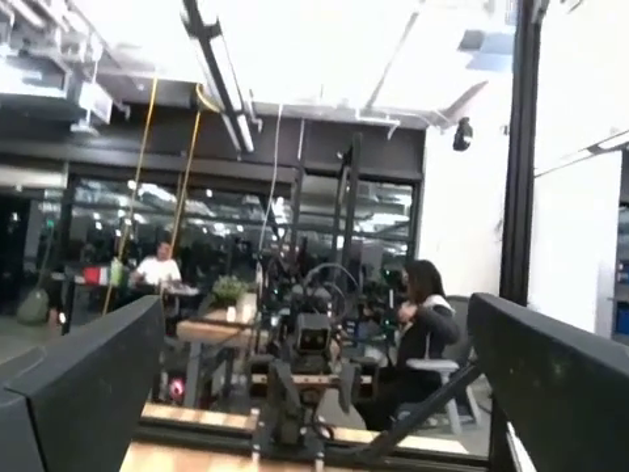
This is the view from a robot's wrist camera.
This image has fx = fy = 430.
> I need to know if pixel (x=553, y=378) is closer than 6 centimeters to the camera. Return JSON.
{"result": false}
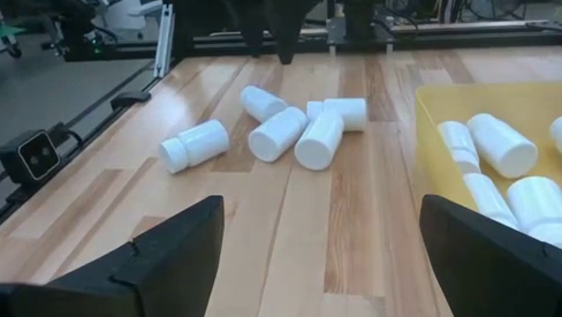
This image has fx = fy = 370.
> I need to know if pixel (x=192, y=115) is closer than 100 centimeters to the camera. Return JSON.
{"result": true}
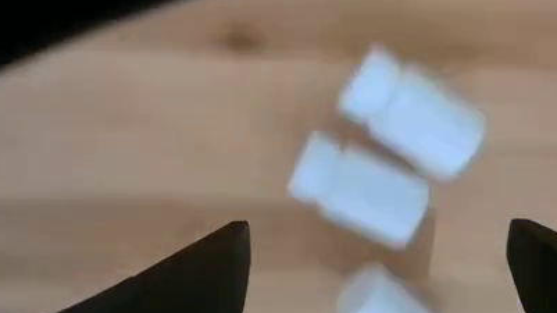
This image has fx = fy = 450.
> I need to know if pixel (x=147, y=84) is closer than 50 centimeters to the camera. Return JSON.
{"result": true}
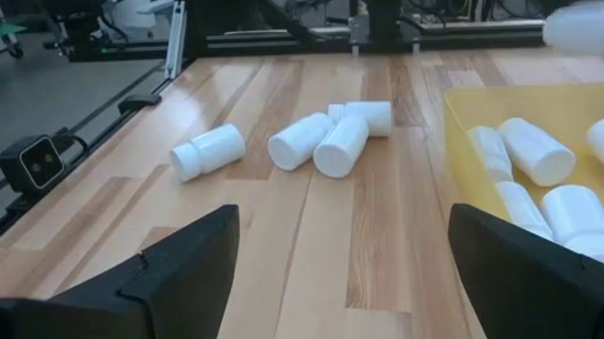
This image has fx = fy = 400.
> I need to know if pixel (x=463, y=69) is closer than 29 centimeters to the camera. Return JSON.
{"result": false}
